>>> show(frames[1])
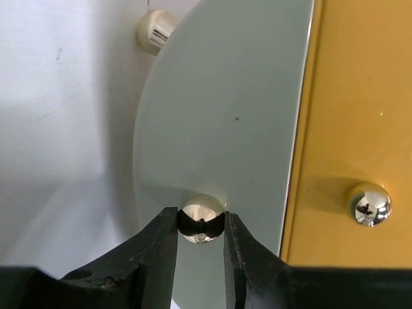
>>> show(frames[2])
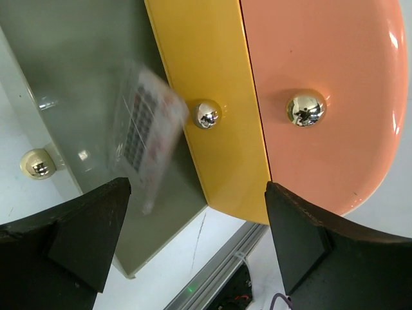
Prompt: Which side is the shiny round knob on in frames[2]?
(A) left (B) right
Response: (A)

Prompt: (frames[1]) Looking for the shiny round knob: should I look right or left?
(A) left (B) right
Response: (B)

